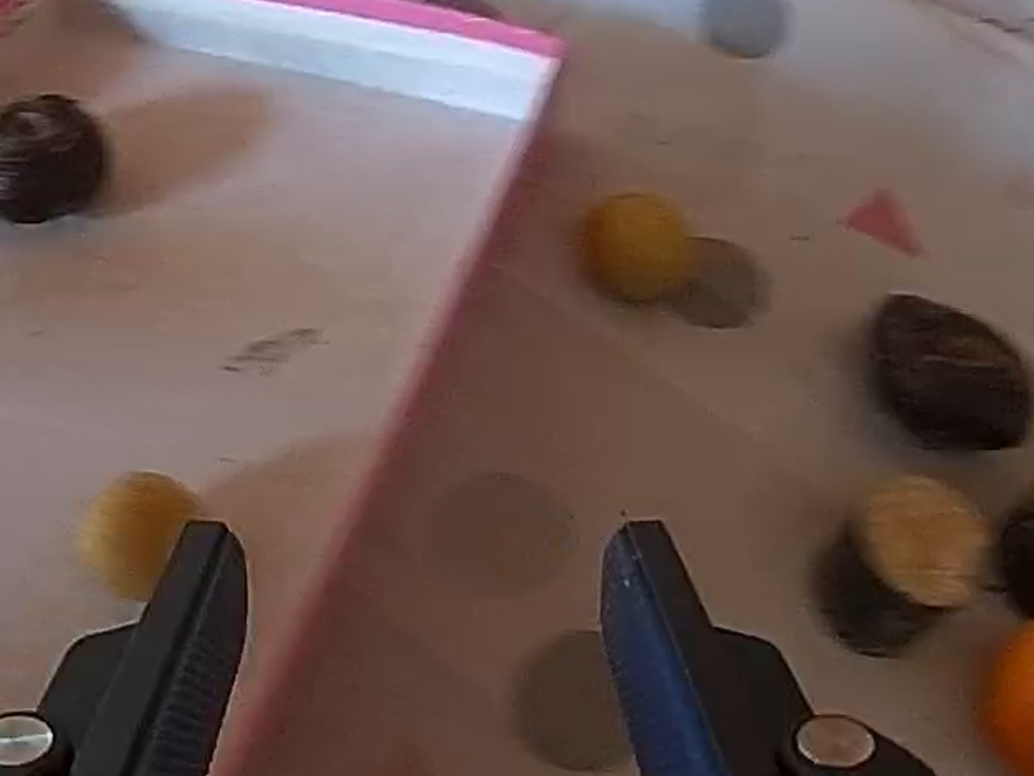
- In the real world, how wide is the small yellow-brown round fruit at (631,235), in meters?
- Approximately 0.028 meters.
- Tell me the distance between the dark wrinkled fruit at (33,161) and the small yellow-brown round fruit at (631,235). (Unit: meters)
- Approximately 0.159 meters.
